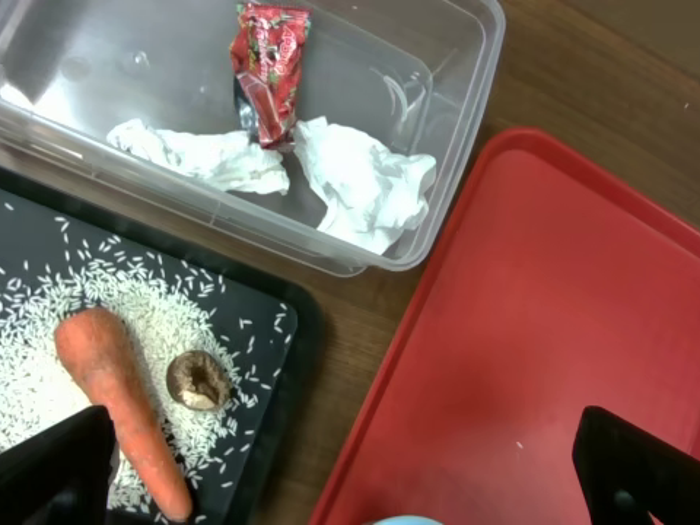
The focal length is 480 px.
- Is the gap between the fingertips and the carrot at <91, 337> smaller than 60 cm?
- Yes
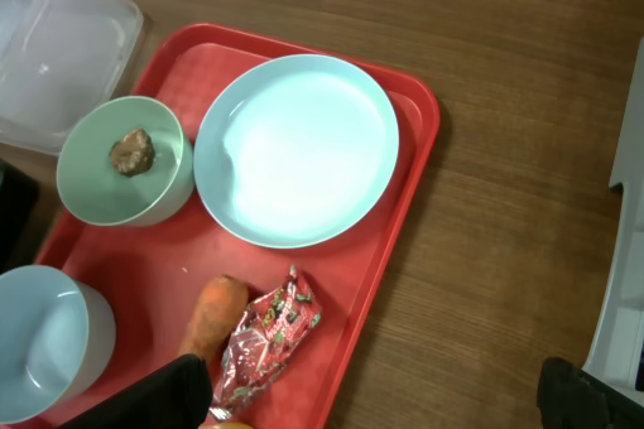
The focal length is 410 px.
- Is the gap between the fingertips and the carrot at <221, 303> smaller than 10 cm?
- No
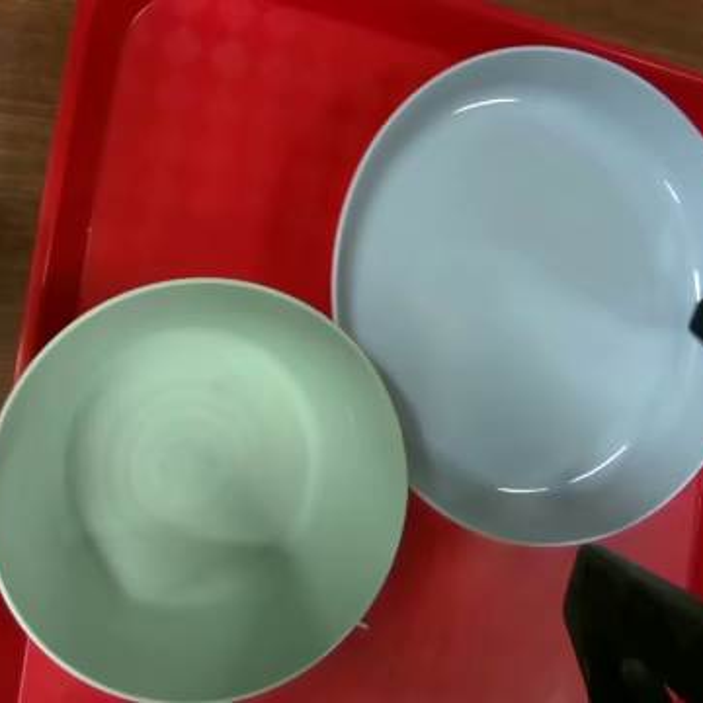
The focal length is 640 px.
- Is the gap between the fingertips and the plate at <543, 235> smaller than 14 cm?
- No
